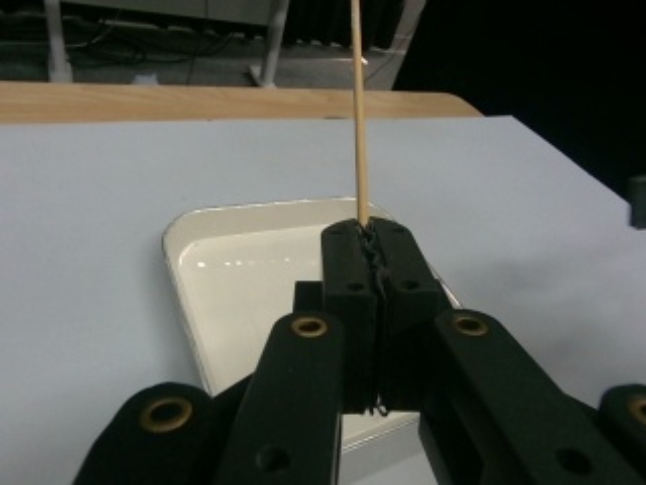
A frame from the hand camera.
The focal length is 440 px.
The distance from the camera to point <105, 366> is 19.1 centimetres.
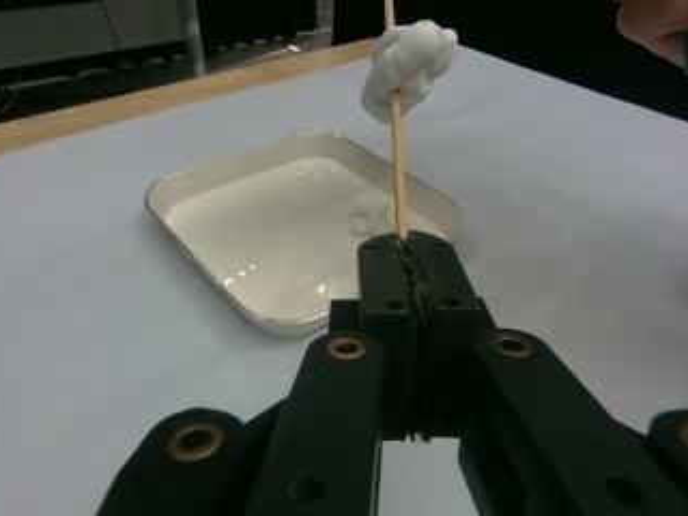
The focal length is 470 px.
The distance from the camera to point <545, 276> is 27.1 centimetres.
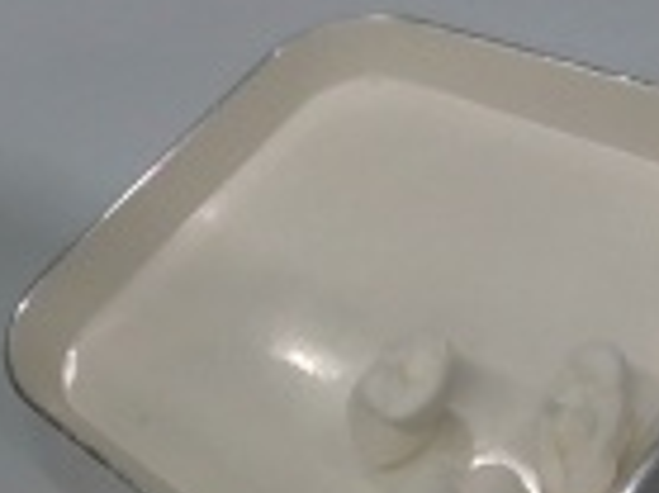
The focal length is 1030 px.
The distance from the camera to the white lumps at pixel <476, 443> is 22.4 centimetres.
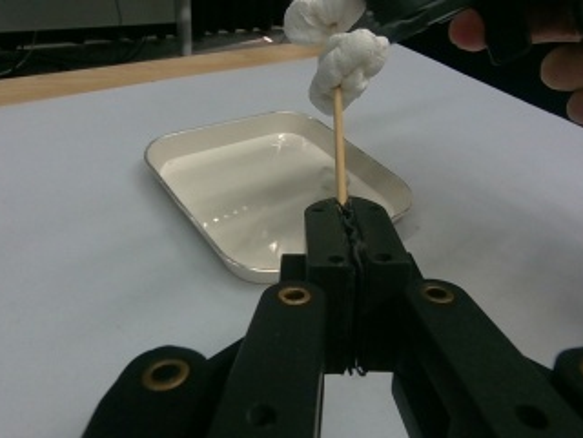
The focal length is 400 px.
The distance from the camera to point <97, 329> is 19.2 centimetres.
